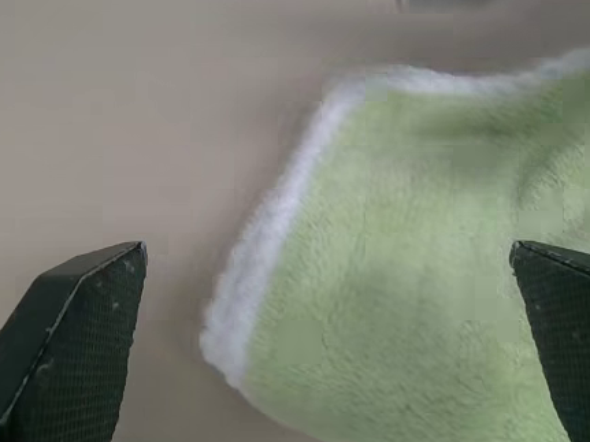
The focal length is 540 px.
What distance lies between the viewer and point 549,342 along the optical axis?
93 millimetres

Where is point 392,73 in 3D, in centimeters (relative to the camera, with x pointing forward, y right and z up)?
(26.2, 4.7, 7.2)

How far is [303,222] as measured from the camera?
204 millimetres

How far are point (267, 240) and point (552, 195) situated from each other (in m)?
0.112

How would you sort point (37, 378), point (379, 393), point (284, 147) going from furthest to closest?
point (284, 147) → point (379, 393) → point (37, 378)

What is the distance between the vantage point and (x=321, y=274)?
0.190 meters

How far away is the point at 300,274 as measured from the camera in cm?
19.0

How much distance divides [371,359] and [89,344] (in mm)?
113

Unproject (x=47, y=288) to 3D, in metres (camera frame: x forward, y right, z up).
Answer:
(0.072, -0.034, -0.009)

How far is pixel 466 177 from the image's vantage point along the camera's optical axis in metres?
0.217

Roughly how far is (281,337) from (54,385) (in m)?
0.116

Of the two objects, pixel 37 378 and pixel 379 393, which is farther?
pixel 379 393

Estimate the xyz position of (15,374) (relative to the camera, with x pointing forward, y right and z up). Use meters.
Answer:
(0.060, -0.031, -0.017)

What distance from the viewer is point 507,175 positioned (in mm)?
217

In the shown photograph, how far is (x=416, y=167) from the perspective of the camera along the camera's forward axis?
220 millimetres

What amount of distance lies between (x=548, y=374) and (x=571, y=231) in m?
0.126

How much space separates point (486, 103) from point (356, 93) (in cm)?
5.6

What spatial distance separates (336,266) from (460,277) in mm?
43

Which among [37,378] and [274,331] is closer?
[37,378]

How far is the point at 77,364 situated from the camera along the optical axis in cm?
7.0

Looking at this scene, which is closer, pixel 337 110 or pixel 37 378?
pixel 37 378

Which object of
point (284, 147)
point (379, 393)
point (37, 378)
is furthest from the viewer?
point (284, 147)

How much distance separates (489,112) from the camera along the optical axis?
22.8cm
